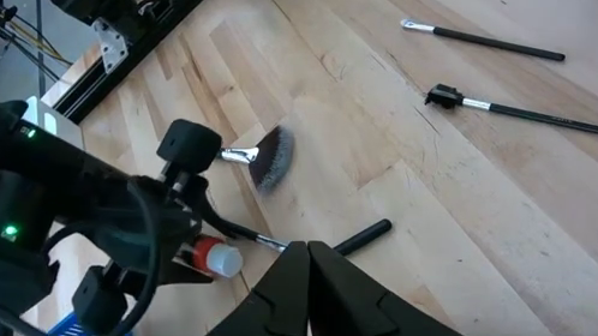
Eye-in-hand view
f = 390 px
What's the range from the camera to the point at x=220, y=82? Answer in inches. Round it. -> Approx. 19 inches
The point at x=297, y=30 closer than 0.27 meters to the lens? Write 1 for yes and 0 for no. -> 0
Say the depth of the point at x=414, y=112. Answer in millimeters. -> Approx. 338 millimeters
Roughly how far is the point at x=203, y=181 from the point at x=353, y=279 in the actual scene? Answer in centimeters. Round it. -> Approx. 26 centimeters
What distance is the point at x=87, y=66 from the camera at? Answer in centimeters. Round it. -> Approx. 68 centimeters
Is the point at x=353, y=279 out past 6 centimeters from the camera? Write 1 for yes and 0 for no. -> 1
